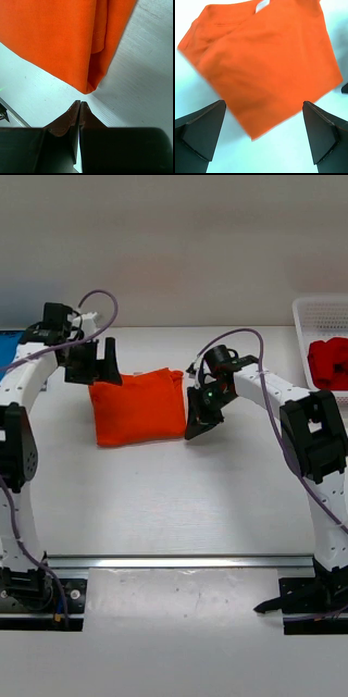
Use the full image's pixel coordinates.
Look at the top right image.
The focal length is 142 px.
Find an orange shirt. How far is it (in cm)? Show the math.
Pixel: (264, 64)
Endpoints: (212, 85), (322, 13)
Apparent size = √((322 - 212)² + (85 - 13)²) = 131 px
Physical size ≈ 24.2 cm
Depth = focal length × physical size / apparent size = 142 × 24.2 / 131 = 26.2 cm
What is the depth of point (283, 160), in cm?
33.6
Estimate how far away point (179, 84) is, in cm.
21.7
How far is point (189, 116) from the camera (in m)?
0.097
